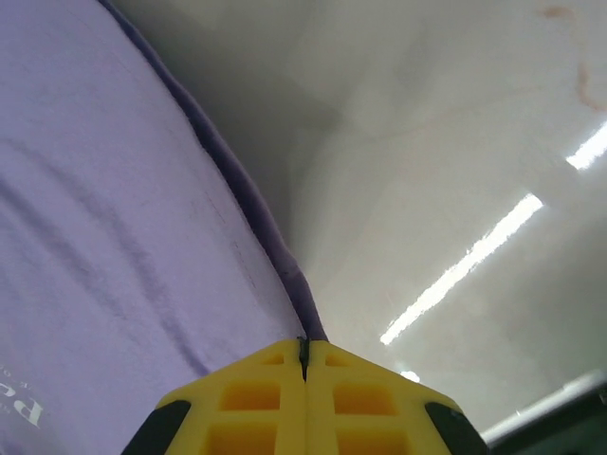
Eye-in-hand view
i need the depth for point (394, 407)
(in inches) I'd estimate 2.5in.
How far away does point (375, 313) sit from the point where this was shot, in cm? The camera is 18.5cm from point (375, 313).
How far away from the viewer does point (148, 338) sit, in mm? 232mm from the camera.
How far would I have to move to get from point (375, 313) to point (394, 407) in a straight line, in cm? Looks like 12.3cm.
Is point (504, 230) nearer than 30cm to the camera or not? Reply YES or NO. YES
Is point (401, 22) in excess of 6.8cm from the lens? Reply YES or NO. YES
